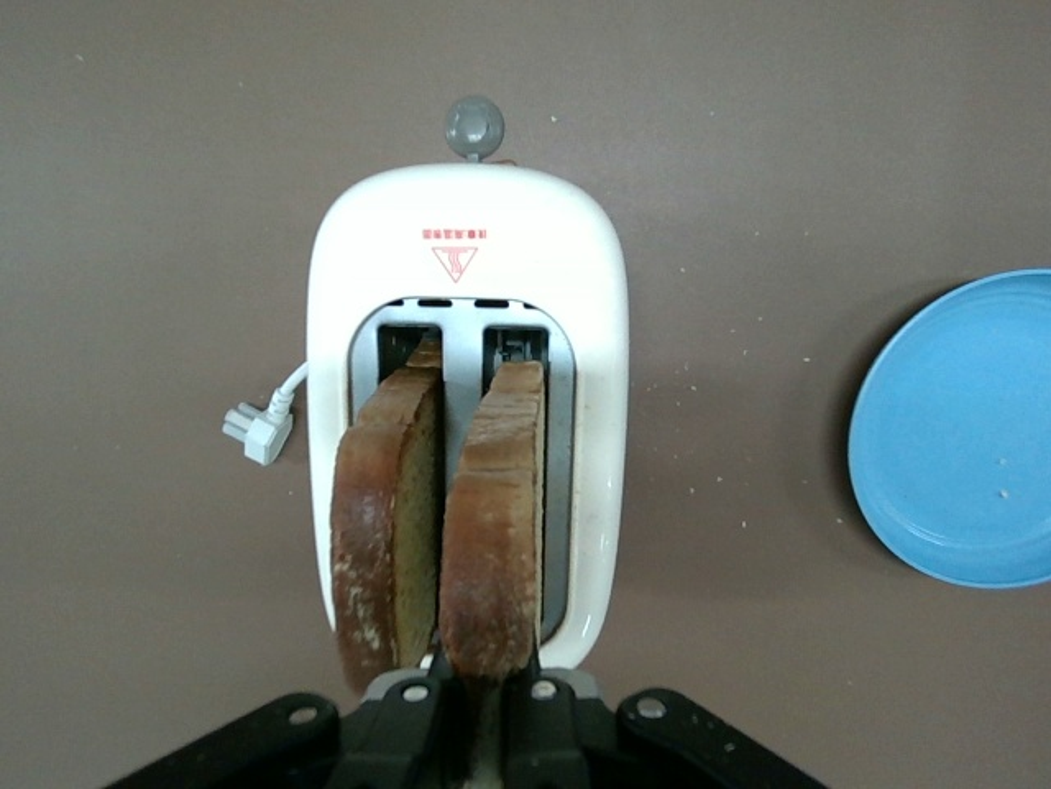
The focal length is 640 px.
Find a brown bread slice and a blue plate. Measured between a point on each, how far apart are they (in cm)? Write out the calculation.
Brown bread slice: at (493, 508), depth ~ 13.6 cm
Blue plate: at (969, 433), depth ~ 39.9 cm
Difference across the image ~ 28.6 cm
Depth difference = 39.9 - 13.6 = 26.3 cm
Straight-line distance = sqrt(difference across the image**2 + depth difference**2) = sqrt(28.6**2 + 26.3**2) = 38.9 cm
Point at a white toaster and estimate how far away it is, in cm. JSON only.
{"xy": [470, 249], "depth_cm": 23.8}
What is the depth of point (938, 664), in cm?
43.8
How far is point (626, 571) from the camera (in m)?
0.43
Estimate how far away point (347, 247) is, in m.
0.24
